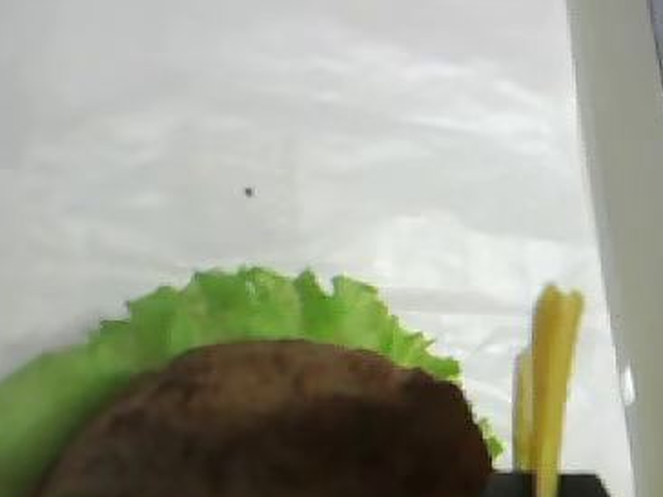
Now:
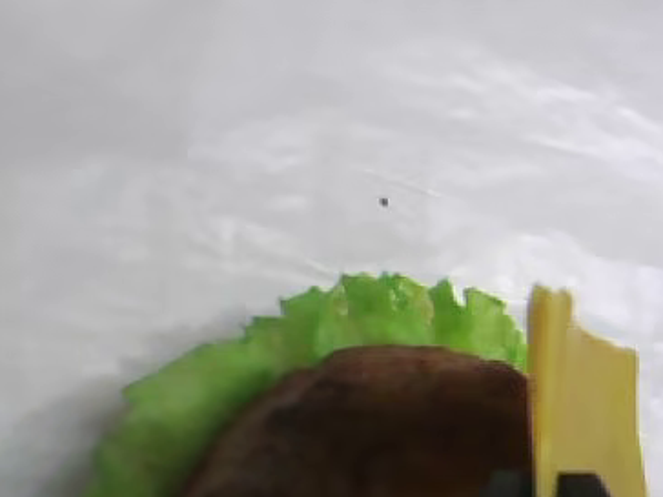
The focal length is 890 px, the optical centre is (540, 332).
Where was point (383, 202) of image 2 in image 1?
[248, 193]
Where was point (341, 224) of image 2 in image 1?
[205, 218]
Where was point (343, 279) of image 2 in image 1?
[196, 275]
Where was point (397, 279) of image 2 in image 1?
[257, 271]
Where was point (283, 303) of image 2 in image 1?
[129, 304]
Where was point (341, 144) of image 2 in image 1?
[201, 135]
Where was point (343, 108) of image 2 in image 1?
[200, 98]
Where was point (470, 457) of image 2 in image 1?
[337, 447]
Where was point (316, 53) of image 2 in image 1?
[167, 43]
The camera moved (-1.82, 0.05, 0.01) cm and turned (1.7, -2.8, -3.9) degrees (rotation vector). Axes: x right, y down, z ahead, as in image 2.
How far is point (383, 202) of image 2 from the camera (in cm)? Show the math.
In image 1: (248, 193)
Lens distortion: small
With the camera's turn undone = (248, 193) rotated by (-1.7, 2.8, 3.9) degrees = (306, 204)
Disparity in x = 306 - 383 = -77 px
Pixels from centre = 306 - 540 = -234 px
Depth = (focal length * move right - pixels from centre * move ahead) / disparity = (890 * (-1.82) - (-234) * 0.01) / (-77) = (-1619.8 - (-2.34)) / (-77) = -1617.46 / (-77) = 21.0 cm
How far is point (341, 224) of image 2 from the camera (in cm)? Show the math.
In image 1: (205, 218)
Lens distortion: small
With the camera's turn undone = (205, 218) rotated by (-1.7, 2.8, 3.9) degrees = (262, 226)
Disparity in x = 262 - 341 = -79 px
Pixels from centre = 262 - 540 = -278 px
Depth = (focal length * move right - pixels from centre * move ahead) / disparity = (890 * (-1.82) - (-278) * 0.01) / (-79) = (-1619.8 - (-2.78)) / (-79) = -1617.02 / (-79) = 20.5 cm
